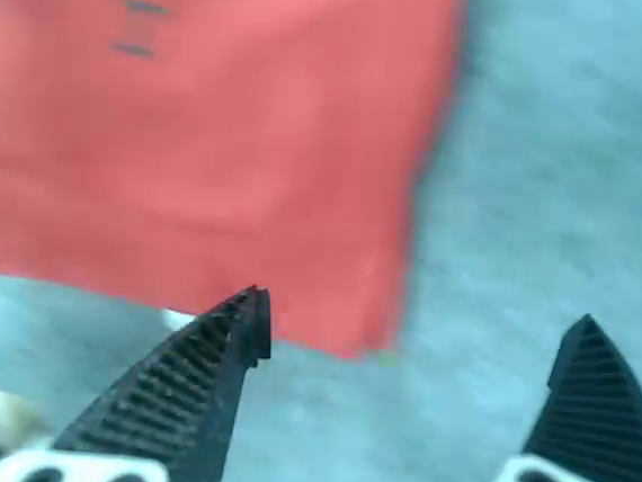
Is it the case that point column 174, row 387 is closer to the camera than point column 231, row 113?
Yes
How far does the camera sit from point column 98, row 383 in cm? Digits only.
21.9
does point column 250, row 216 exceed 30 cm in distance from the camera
No
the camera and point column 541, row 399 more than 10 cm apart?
Yes
